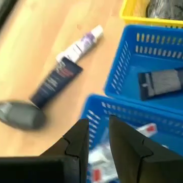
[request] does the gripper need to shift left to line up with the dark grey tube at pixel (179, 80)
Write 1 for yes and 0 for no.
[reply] 0
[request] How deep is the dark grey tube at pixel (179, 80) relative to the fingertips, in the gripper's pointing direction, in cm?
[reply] 12 centimetres
